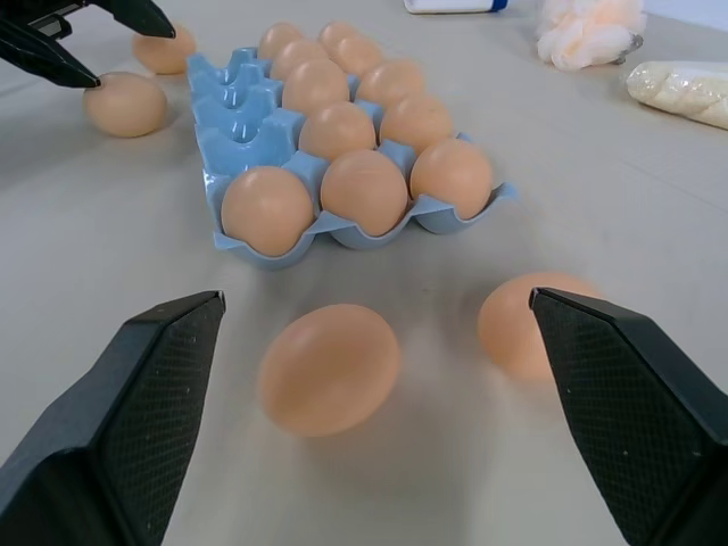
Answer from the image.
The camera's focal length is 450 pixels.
- Which is further into the scene, the spot at 242,220 or the spot at 605,469? Use a full sentence.
- Of the spot at 242,220 and the spot at 605,469, the one sitting further away is the spot at 242,220.
- Which is further into the scene, the spot at 360,316 or the spot at 179,356? Use a full sentence.
- Of the spot at 360,316 and the spot at 179,356, the one sitting further away is the spot at 360,316.
- Which is further into the scene, the spot at 658,72 or the spot at 415,338? Use a full sentence.
- Of the spot at 658,72 and the spot at 415,338, the one sitting further away is the spot at 658,72.
- Depth to the spot at 441,187, please. (Unit: cm) Round it. Use a full sentence.
- In this image, the depth of the spot at 441,187 is roughly 21 centimetres.
